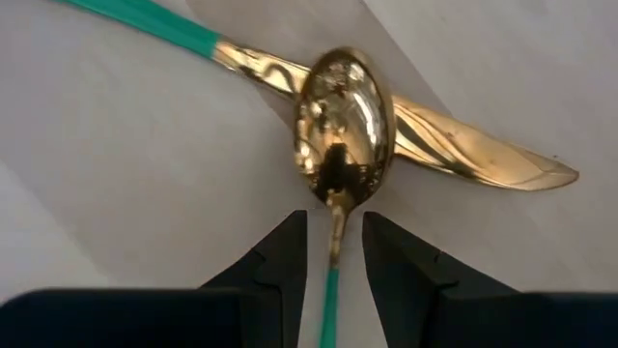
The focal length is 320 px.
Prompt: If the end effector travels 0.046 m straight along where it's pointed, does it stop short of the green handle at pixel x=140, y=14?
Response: No

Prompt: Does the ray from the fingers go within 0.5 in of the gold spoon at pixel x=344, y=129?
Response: No

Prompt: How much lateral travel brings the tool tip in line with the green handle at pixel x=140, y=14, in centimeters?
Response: 7.0 left

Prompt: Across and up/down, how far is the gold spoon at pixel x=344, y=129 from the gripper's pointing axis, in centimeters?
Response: 0.2 right; 3.2 up

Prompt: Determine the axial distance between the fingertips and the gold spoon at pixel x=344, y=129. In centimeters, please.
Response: 0.7

